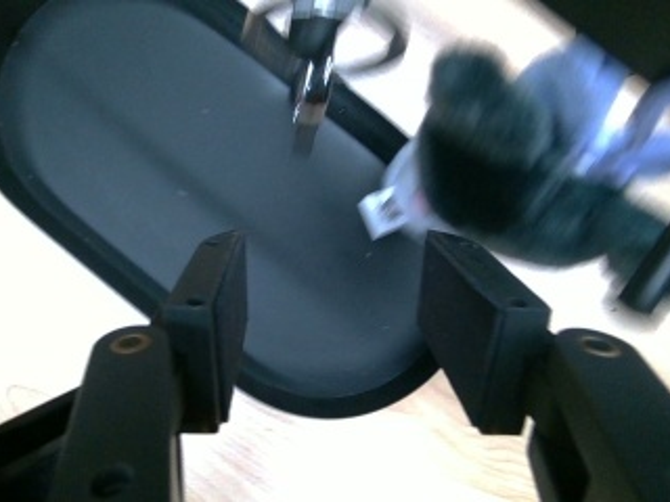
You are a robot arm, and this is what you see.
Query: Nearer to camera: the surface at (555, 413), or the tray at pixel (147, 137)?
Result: surface at (555, 413)
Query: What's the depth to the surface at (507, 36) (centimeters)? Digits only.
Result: 26.7
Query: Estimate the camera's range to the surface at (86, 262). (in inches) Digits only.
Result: 9.6
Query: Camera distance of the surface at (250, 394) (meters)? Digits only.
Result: 0.250
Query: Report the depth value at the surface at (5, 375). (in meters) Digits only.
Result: 0.240
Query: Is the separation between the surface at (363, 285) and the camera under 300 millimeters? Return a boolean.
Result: True
